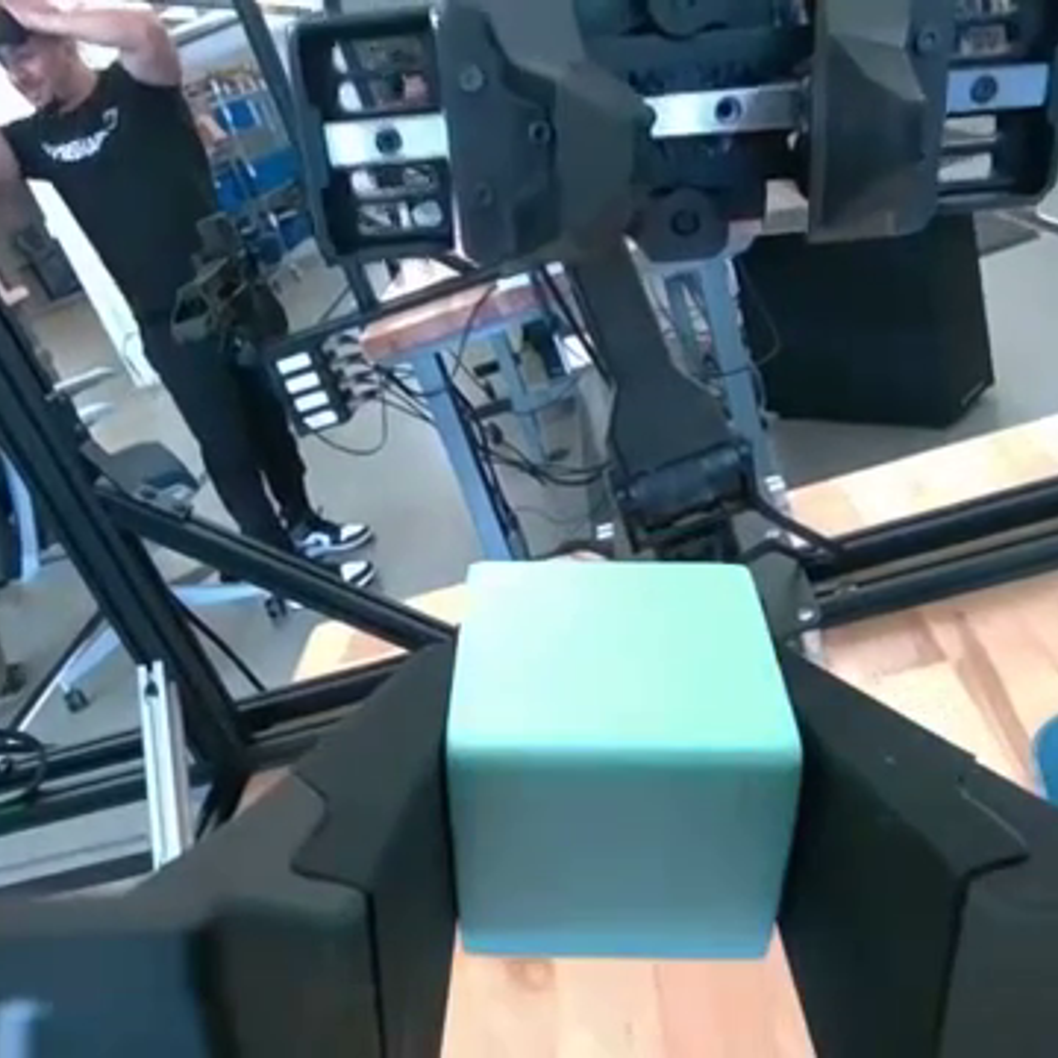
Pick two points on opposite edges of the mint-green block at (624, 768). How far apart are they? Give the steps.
True size ≈ 4.0 cm
Edges: (624, 562), (624, 956)
Apparent size = 956 - 562 = 394 px
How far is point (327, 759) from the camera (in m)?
0.073
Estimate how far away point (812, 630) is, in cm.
59.6
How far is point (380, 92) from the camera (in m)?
0.230
